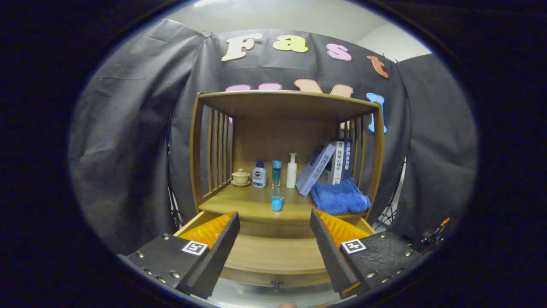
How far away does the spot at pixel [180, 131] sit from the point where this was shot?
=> That's 613 millimetres.
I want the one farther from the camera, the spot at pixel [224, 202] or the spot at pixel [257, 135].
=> The farther one is the spot at pixel [257, 135].
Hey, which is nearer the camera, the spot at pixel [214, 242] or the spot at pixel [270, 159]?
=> It looks like the spot at pixel [214, 242] is nearer.
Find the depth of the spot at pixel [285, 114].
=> Roughly 559 millimetres.
